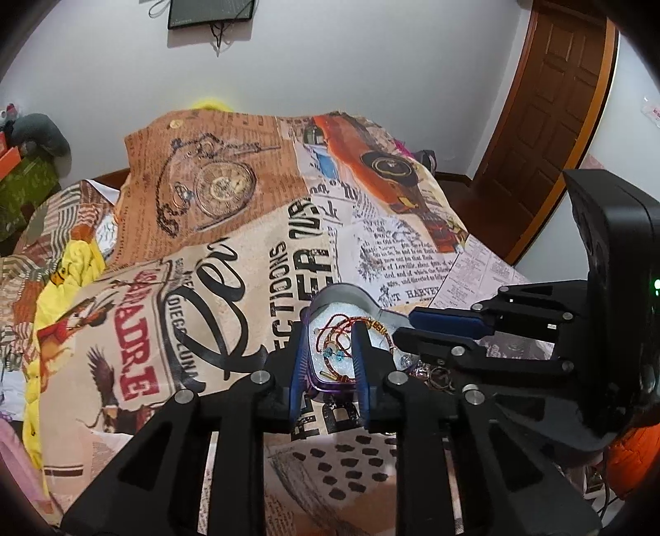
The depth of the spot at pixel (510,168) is 150.7 centimeters.
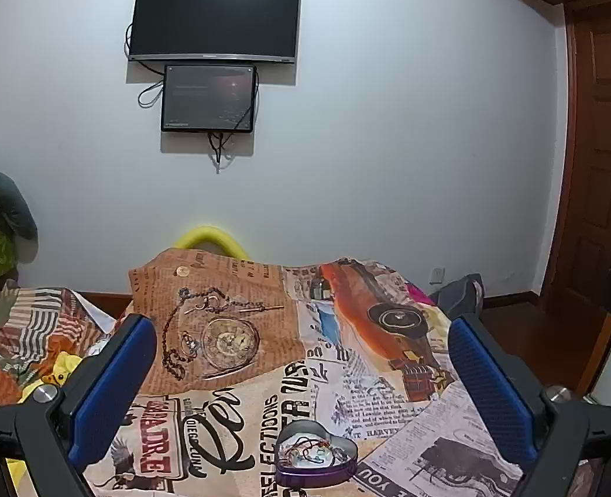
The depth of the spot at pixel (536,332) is 177.6 centimeters.
